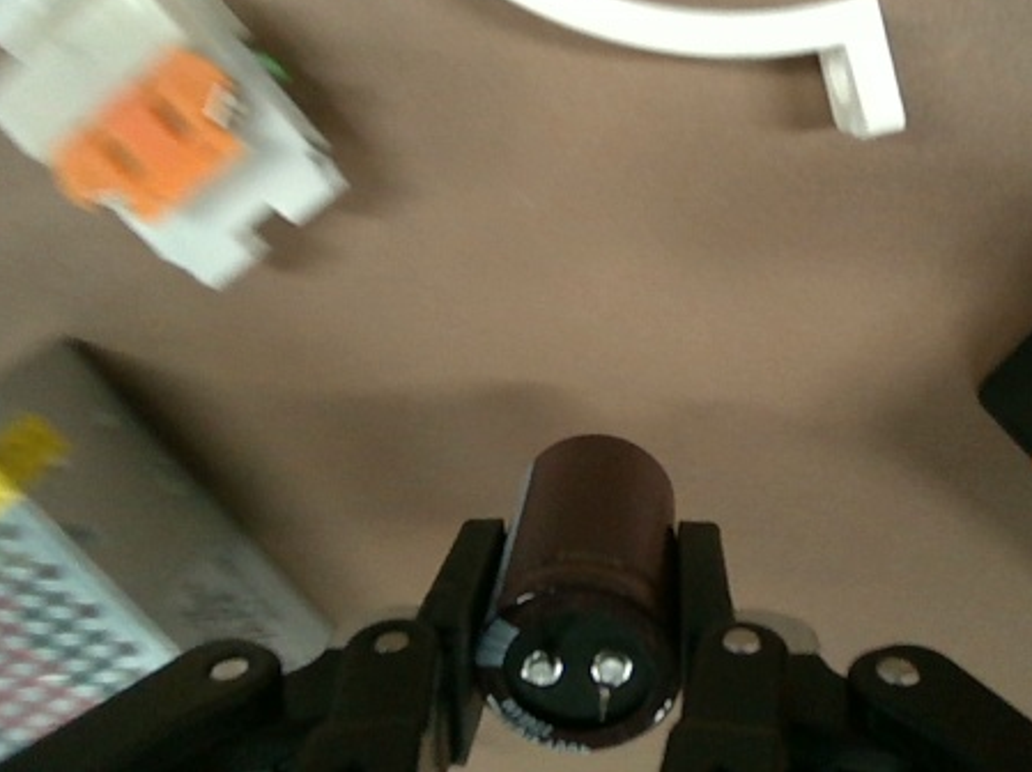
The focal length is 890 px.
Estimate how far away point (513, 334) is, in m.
0.19
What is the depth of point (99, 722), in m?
0.10
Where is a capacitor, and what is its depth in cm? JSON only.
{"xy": [584, 591], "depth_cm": 12.3}
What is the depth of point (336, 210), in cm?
18.5
